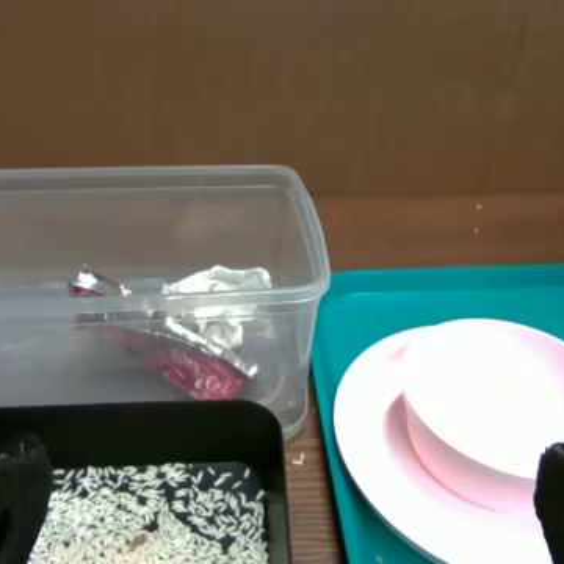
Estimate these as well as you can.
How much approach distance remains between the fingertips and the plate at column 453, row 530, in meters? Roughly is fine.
0.10 meters.

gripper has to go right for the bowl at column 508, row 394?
Yes.

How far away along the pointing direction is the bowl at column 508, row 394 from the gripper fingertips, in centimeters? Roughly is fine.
Estimated 19 centimeters.

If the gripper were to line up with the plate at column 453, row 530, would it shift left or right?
I'm going with right.

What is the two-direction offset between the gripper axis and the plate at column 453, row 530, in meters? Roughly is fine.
The gripper should go 0.08 meters to the right and 0.14 meters down.

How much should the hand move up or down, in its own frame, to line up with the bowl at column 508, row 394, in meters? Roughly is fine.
The gripper's vertical error to the bowl at column 508, row 394, expressed in its own frame, is 0.13 meters down.

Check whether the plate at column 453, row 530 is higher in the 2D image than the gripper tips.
No.

